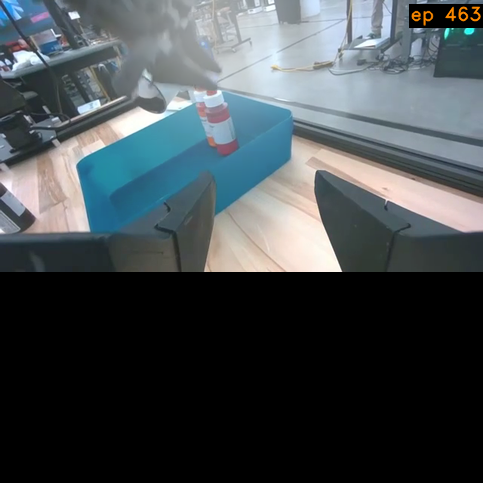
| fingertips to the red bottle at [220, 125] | 25.7 cm. |
